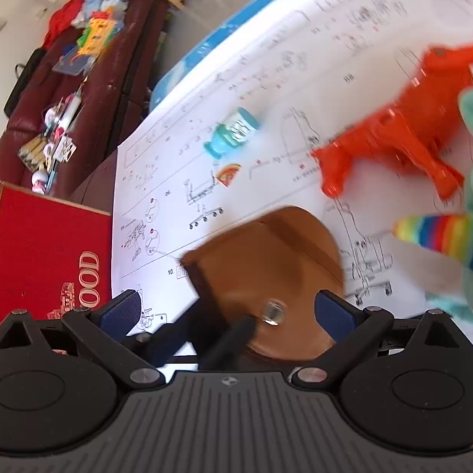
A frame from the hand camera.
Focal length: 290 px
<question>I want to know how far the small teal pot is from the camera. Give it in inches.</question>
<answer>11 inches or so.</answer>
<question>Please identify which of the orange plastic toy animal and the white instruction sheet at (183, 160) is nearest the camera.</question>
<answer>The orange plastic toy animal, I think.</answer>
<question>Please give distance of the small teal pot at (232, 132) from the red cardboard box at (50, 252). Give it in inches.</question>
<answer>~13 inches</answer>
